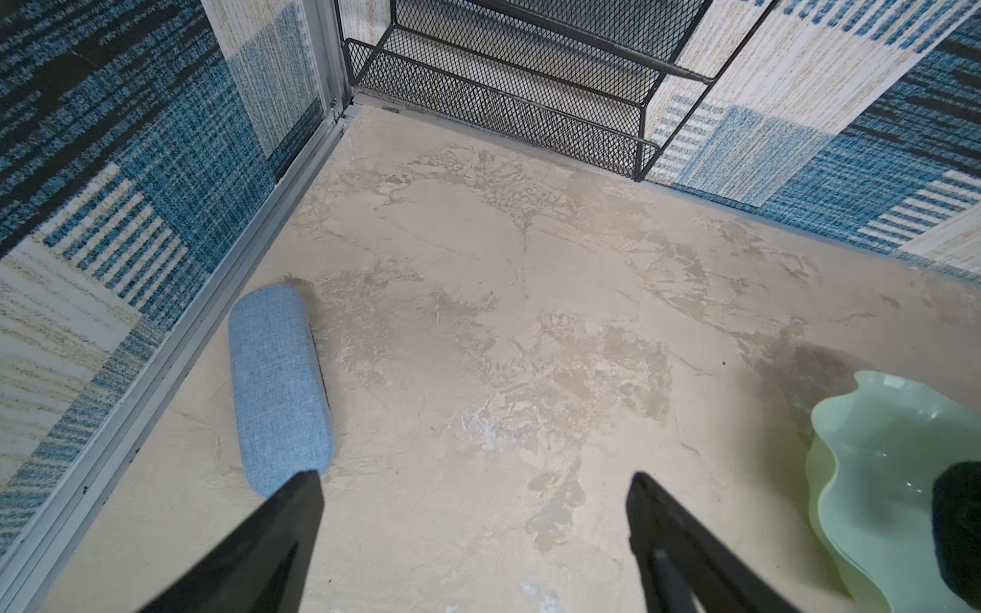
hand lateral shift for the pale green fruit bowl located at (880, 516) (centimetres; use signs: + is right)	36.9
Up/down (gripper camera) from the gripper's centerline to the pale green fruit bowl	down
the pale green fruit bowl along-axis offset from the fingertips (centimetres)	12.7
